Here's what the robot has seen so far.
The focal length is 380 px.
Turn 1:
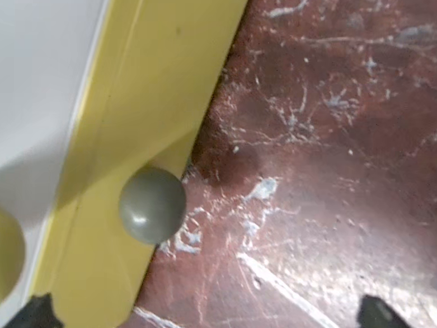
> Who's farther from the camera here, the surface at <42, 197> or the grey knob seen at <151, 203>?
The grey knob seen at <151, 203>.
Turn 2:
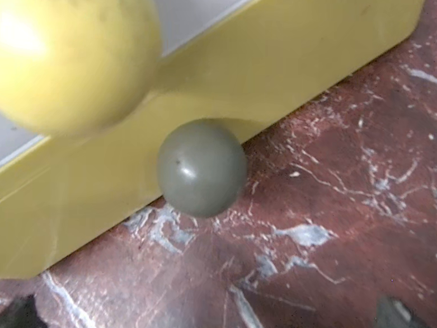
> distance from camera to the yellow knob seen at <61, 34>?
4.5 centimeters.
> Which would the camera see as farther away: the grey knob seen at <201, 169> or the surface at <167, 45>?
The grey knob seen at <201, 169>.
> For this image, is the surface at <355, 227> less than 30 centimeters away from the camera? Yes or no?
Yes.
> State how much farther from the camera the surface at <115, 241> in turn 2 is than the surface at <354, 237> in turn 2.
2.4 centimeters.
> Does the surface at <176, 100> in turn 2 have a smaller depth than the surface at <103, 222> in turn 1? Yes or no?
Yes.
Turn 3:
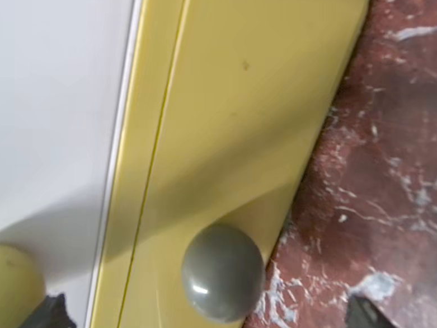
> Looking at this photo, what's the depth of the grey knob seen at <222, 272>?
12.7 centimeters.
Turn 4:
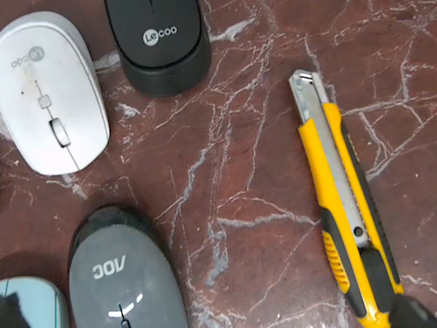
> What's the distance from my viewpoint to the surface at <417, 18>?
25.6 centimeters.
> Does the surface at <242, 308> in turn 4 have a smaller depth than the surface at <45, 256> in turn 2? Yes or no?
No.
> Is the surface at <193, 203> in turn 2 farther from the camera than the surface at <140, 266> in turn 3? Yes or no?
No.
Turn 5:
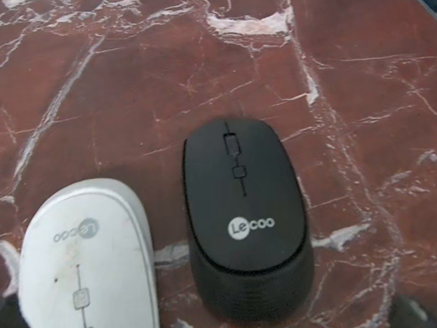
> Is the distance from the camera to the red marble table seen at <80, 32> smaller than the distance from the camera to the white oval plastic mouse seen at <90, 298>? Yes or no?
No.
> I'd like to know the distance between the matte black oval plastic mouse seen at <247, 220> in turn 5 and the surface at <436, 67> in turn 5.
17.4 centimeters.
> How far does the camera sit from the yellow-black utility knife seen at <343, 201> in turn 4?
23.8 centimeters.
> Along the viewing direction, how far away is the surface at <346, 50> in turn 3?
12.0 centimeters.
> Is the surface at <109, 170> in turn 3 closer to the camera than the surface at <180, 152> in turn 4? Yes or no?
Yes.
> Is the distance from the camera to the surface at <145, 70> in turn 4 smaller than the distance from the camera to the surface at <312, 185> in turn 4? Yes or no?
Yes.
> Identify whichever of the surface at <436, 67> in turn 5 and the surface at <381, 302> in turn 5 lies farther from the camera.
The surface at <436, 67> in turn 5.
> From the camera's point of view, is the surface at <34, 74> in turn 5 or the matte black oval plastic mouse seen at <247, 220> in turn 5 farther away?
The surface at <34, 74> in turn 5.
